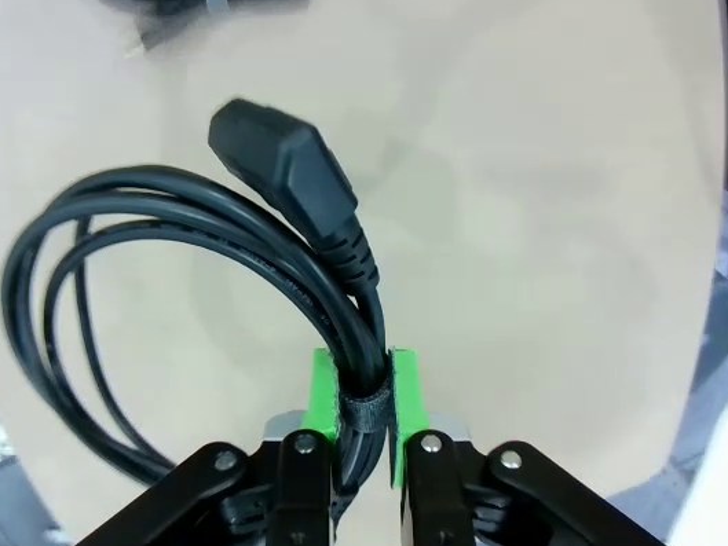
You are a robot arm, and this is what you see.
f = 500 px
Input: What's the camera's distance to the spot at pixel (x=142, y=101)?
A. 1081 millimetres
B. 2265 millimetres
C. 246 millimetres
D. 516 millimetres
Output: C. 246 millimetres
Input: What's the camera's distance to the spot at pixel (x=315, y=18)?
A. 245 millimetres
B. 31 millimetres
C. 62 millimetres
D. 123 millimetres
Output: A. 245 millimetres
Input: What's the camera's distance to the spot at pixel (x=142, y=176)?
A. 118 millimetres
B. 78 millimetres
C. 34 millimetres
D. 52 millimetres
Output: A. 118 millimetres
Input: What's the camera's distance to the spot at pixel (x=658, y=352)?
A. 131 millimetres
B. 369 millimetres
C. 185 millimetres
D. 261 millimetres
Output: B. 369 millimetres
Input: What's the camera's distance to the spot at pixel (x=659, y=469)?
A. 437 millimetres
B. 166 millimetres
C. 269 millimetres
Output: A. 437 millimetres
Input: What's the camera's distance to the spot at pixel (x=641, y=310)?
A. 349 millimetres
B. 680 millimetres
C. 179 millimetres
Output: A. 349 millimetres
